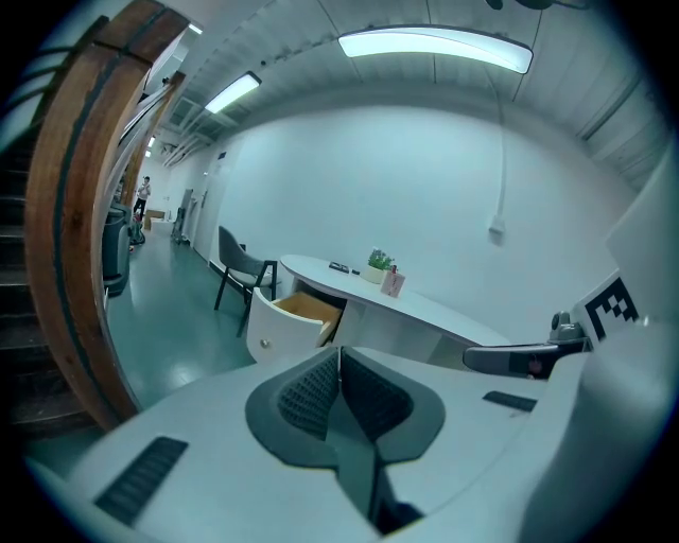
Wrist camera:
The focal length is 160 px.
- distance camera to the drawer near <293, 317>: 16.2 inches.
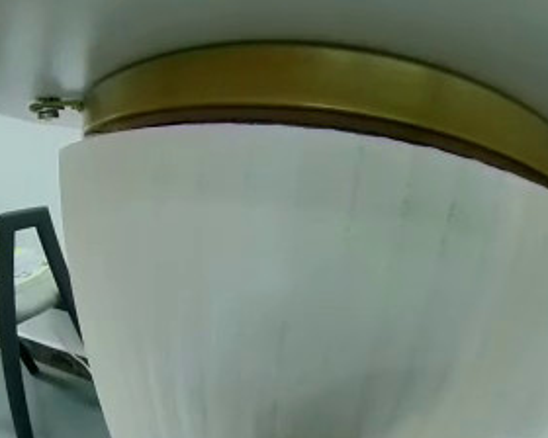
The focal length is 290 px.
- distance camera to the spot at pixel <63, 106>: 6.7 inches.
